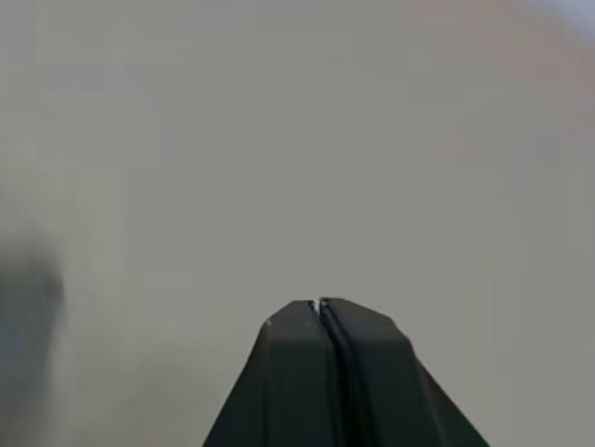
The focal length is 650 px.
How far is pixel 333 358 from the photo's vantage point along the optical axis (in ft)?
0.25

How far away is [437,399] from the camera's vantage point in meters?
0.07

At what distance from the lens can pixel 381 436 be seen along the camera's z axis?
0.211ft

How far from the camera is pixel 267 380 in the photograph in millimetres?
70

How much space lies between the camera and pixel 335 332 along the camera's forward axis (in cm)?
8.0

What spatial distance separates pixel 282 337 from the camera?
7.7cm
